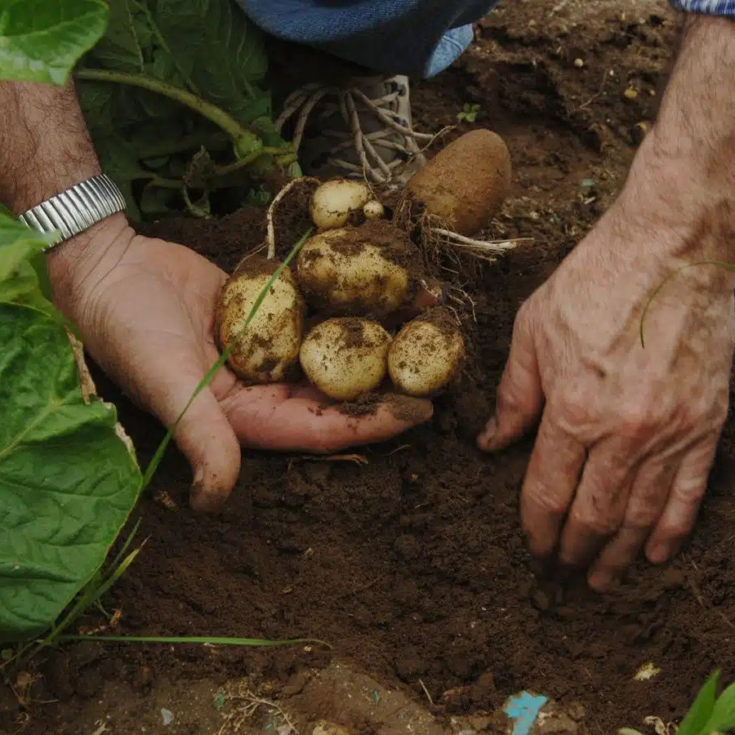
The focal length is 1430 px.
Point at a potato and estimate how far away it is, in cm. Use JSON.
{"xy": [265, 324], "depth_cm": 72.1}
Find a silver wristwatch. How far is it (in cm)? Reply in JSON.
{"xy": [75, 209], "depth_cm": 75.0}
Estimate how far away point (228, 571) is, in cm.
68.6
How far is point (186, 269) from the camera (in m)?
0.76
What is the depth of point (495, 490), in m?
0.73
